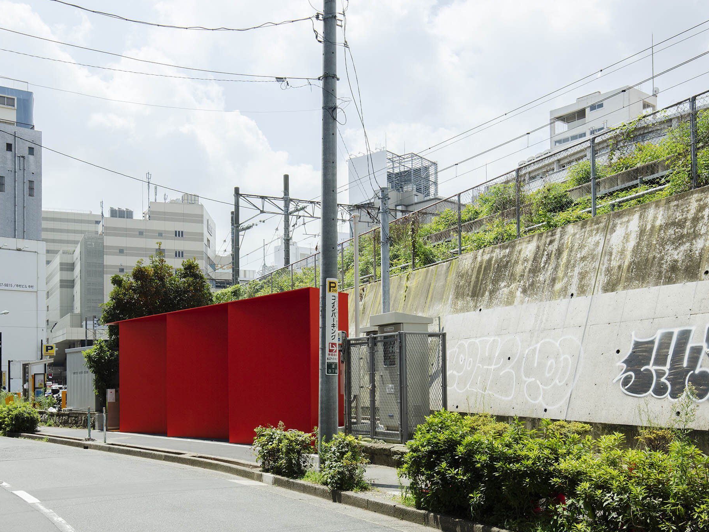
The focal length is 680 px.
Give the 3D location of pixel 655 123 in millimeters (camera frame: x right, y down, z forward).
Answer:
(6052, -2873, 14083)

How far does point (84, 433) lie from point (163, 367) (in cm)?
413

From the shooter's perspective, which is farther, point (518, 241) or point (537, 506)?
point (518, 241)

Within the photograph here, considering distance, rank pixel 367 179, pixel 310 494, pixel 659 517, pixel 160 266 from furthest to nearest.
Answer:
1. pixel 367 179
2. pixel 160 266
3. pixel 310 494
4. pixel 659 517

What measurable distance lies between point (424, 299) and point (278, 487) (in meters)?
9.39

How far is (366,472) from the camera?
38.0ft

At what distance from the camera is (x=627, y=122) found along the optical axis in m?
15.6

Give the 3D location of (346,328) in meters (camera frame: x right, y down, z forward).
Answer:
(-0.20, 1.45, 15.76)

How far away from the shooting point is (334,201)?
38.3 ft

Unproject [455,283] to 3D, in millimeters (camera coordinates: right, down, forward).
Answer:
(2588, 461, 17773)

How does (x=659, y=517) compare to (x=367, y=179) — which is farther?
(x=367, y=179)

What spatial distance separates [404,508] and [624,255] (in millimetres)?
6624

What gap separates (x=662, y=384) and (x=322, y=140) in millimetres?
6648

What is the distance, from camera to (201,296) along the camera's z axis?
1075 inches

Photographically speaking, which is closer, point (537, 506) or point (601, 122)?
point (537, 506)

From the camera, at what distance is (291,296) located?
16.0m

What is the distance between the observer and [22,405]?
985 inches

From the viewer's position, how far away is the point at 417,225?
868 inches

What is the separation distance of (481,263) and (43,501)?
1103cm

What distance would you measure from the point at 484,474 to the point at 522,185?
38.5 ft

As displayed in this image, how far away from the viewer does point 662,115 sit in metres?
13.9

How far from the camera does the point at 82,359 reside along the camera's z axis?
2646 centimetres

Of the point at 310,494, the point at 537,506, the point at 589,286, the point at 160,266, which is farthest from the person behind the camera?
the point at 160,266
